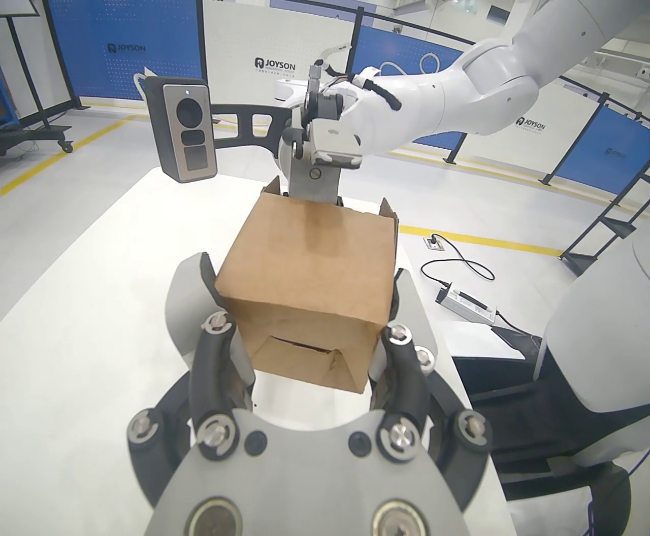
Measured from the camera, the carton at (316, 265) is 11.5 cm away.
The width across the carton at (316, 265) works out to 7.7 cm.
